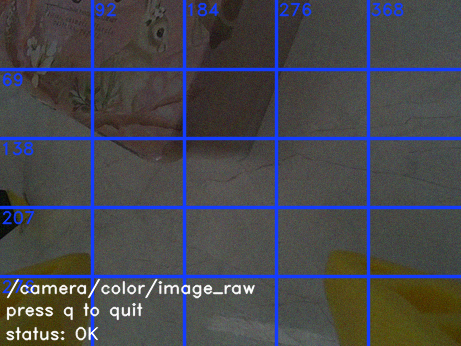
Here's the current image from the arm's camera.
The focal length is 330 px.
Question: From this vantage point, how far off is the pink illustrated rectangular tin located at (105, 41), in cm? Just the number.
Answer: 17.6

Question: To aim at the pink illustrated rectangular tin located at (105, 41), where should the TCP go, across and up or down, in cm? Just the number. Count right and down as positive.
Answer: -5.4, -4.3

